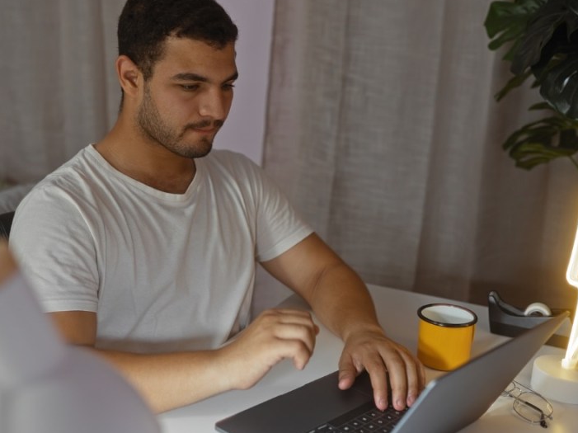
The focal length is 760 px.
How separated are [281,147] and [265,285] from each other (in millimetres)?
420

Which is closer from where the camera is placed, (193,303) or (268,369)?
(268,369)

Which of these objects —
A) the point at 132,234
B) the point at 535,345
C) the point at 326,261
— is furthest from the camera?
the point at 326,261

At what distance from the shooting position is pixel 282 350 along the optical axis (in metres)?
1.06

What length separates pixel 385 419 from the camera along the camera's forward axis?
1.05m

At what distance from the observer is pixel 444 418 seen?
95 cm

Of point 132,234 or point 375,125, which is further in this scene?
point 375,125

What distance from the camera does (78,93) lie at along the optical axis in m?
2.21

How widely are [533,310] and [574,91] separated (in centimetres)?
41

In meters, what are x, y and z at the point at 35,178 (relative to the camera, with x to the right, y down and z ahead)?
(-0.77, -0.12, 2.33)

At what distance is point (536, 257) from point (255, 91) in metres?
0.94

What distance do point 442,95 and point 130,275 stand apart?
112 centimetres

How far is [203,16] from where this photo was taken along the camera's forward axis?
1.36m

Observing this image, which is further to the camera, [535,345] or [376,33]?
[376,33]

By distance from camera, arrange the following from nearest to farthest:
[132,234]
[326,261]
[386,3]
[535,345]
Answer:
[535,345] → [132,234] → [326,261] → [386,3]

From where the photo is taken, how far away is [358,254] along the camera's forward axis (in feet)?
7.18

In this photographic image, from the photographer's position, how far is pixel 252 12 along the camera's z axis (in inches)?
82.8

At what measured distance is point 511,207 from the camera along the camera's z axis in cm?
216

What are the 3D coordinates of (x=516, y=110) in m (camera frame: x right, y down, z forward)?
(0.63, -0.29, 2.10)

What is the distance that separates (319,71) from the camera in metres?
2.04

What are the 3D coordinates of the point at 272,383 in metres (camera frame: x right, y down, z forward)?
(-0.03, 0.25, 1.16)

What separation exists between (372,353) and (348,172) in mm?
1022

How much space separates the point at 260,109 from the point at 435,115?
19.2 inches
